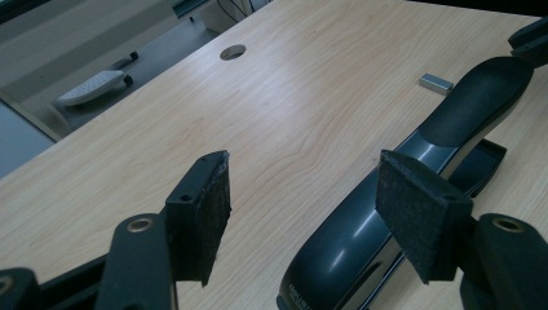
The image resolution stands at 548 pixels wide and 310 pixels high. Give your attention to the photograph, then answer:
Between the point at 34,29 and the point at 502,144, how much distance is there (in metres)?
1.506

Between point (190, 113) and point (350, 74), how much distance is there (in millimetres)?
236

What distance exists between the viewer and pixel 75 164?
40.7 cm

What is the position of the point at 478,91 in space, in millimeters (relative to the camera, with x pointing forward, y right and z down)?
(177, 130, -41)

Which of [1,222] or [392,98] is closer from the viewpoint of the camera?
[392,98]

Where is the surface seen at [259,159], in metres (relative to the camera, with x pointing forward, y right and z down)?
(0.326, -0.018, 0.006)

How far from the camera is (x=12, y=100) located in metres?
1.122

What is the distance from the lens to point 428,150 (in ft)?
0.557

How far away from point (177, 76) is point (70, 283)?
1.594 feet

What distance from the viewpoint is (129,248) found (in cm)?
5.8

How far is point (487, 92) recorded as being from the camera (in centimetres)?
17.5

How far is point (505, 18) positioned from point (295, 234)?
0.406 meters

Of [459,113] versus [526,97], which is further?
[526,97]

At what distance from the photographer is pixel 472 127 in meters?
0.168

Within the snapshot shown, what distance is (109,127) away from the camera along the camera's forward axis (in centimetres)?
44.9

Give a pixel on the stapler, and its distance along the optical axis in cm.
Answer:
(362, 238), 16.5 cm

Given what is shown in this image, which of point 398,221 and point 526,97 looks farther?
point 526,97

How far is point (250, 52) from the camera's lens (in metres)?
0.489
